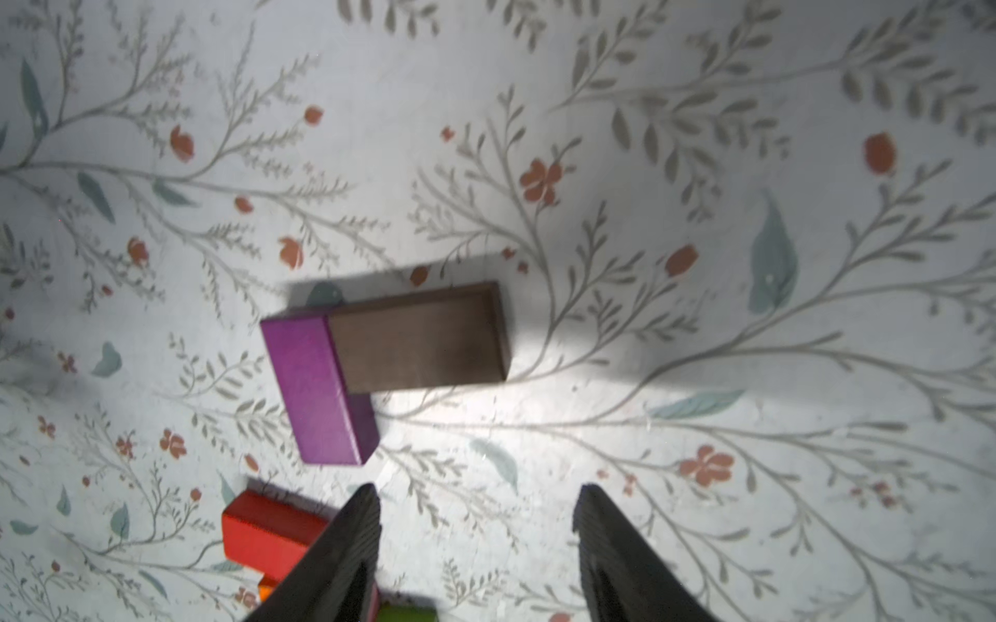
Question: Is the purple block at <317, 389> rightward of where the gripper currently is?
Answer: No.

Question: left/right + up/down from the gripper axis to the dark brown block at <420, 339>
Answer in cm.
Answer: left 2.2 / up 2.7

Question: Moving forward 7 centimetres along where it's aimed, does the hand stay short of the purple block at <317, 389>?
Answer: No.

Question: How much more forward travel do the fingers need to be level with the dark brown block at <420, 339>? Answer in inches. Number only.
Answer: 1.4

